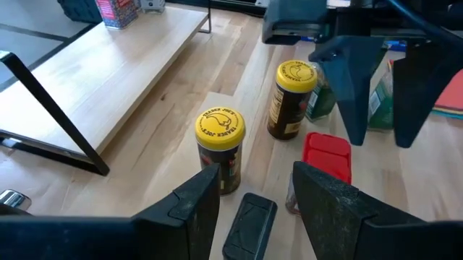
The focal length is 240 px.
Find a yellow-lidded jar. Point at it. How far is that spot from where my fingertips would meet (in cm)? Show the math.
Where the fingertips would meet: pixel (254, 173), depth: about 11.0 cm
Yellow-lidded jar: pixel (219, 126), depth: about 22.0 cm
Forward = object depth - fingertip depth = 22.0 - 11.0 = 11.0 cm
Right of the fingertips: about -2.3 cm
Down from the fingertips: about -2.4 cm
Distance = sqrt(forward^2 + right^2 + down^2) = sqrt(11.0^2 + (-2.3)^2 + (-2.4)^2) = 11.5 cm
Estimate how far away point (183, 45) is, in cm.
44.4
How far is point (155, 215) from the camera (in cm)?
6.0
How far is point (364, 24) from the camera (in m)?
0.152
